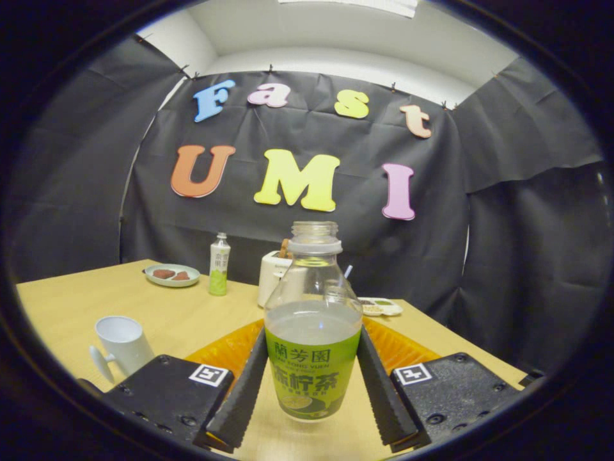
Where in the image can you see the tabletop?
[109, 301]

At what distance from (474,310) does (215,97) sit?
6.152ft

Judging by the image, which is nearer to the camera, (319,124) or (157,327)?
(157,327)

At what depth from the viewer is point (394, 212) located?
33.28 inches

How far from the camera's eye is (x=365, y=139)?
889 millimetres

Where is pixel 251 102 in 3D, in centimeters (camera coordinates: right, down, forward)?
(-30.6, -78.3, 86.4)

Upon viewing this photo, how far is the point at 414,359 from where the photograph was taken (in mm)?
69

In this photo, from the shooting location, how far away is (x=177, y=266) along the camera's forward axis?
0.680 m

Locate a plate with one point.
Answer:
(173, 276)

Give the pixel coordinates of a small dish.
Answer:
(380, 307)

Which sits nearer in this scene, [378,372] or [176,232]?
[378,372]

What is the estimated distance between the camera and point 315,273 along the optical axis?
10.6 centimetres

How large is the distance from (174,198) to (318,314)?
0.947m

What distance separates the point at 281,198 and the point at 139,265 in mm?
694

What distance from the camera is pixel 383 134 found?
2.913ft

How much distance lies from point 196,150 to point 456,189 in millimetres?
1325

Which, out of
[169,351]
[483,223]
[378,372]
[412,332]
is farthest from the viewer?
[483,223]

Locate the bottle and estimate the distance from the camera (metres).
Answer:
[313, 333], 0.090 metres

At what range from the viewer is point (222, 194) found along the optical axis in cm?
80.6

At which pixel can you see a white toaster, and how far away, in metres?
(272,276), 0.509 metres

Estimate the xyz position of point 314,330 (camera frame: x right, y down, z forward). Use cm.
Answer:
(0.4, 5.6, 9.1)

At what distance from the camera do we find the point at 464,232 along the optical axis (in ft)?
2.664

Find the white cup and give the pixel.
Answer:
(122, 342)
